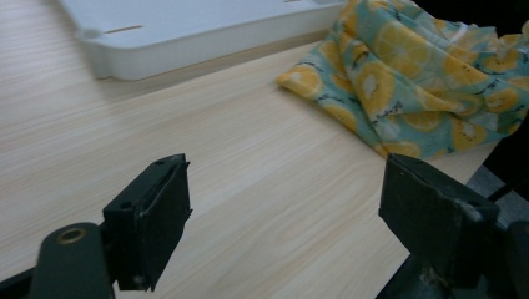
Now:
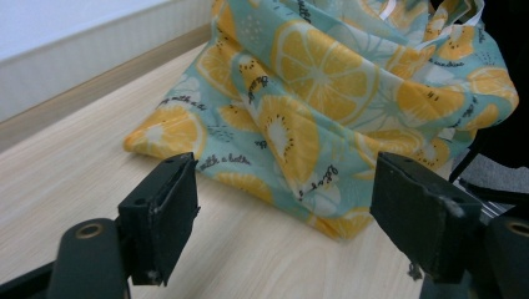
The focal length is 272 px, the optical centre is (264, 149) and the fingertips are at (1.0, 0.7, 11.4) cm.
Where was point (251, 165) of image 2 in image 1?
[346, 105]
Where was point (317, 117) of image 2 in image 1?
[395, 74]
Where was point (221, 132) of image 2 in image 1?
[331, 85]
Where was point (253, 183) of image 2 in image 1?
[346, 114]
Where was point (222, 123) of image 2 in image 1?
[331, 82]
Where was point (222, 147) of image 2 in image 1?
[331, 92]
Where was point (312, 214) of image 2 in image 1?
[379, 139]
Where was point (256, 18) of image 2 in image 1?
[370, 18]
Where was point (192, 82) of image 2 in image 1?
[315, 57]
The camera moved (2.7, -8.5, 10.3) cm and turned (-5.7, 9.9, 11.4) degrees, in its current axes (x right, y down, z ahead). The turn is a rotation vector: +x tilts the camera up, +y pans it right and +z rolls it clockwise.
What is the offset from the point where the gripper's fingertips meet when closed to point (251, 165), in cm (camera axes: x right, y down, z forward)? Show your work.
In image 1: (346, 105)
Lens distortion: small
With the camera's turn undone = (346, 105) rotated by (5.7, -9.9, -11.4) degrees = (286, 68)
Disparity in y = 68 - 165 = -97 px
Pixels from centre = 68 - 149 = -81 px
Depth = (focal length * move down - pixels from centre * move ahead) / disparity = (272 * (-8.5) - (-81) * 10.3) / (-97) = (-2312 - (-834.3)) / (-97) = -1477.7 / (-97) = 15.2 cm
Right of the camera = (x - centre x) * depth / focal length = (251 - 264) * 15.2 / 272 = -0.7 cm
Down from the camera = (y - centre y) * depth / focal length = (165 - 149) * 15.2 / 272 = 0.9 cm
Offset = (right, down, depth) - fingertips = (-0.7, 0.9, 15.2) - (1.0, 0.7, 11.4) = (-1.7, 0.2, 3.8) cm
Between the fingers? no
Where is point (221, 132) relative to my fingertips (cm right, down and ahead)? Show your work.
In image 1: (331, 85)
Lens distortion: small
With the camera's turn undone = (331, 85) rotated by (5.7, -9.9, -11.4) degrees = (268, 50)
Disparity in y = 50 - 132 = -82 px
Pixels from centre = 50 - 149 = -99 px
Depth = (focal length * move down - pixels from centre * move ahead) / disparity = (272 * (-8.5) - (-99) * 10.3) / (-82) = (-2312 - (-1019.7)) / (-82) = -1292.3 / (-82) = 15.8 cm
Right of the camera = (x - centre x) * depth / focal length = (221 - 264) * 15.8 / 272 = -2.5 cm
Down from the camera = (y - centre y) * depth / focal length = (132 - 149) * 15.8 / 272 = -1.0 cm
Offset = (right, down, depth) - fingertips = (-2.5, -1.0, 15.8) - (1.0, 0.7, 11.4) = (-3.5, -1.7, 4.4) cm
Between the fingers? no
